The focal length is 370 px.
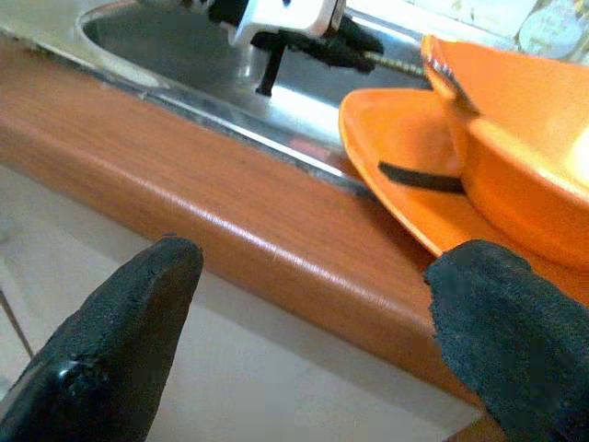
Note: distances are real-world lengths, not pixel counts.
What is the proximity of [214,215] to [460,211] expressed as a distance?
0.429 ft

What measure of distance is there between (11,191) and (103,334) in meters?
0.26

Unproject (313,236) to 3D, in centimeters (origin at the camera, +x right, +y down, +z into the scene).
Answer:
(0.9, 0.9, 17.4)

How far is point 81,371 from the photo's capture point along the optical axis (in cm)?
5.6

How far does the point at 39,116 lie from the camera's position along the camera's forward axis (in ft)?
0.64

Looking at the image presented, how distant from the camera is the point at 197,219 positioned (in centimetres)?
17.2

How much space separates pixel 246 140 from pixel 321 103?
420mm

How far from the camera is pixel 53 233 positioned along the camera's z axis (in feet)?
0.88

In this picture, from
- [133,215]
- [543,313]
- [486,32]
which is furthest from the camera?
[486,32]

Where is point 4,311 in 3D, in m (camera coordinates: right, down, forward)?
(-0.331, 0.108, 0.423)

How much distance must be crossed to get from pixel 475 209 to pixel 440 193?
2.0 centimetres

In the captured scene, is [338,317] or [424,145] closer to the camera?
[338,317]

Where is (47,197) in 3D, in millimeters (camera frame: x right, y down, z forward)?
(-136, -11, 203)

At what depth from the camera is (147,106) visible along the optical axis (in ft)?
0.74

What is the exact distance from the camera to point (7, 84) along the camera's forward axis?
0.691 ft

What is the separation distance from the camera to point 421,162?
0.23 m

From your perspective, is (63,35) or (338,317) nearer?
(338,317)

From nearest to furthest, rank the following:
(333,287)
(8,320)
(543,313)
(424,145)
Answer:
1. (543,313)
2. (333,287)
3. (424,145)
4. (8,320)

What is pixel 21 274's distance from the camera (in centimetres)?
34.3

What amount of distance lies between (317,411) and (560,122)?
262 mm

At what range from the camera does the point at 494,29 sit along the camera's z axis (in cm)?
55.0

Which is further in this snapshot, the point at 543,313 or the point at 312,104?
the point at 312,104

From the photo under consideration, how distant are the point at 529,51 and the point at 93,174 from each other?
495mm
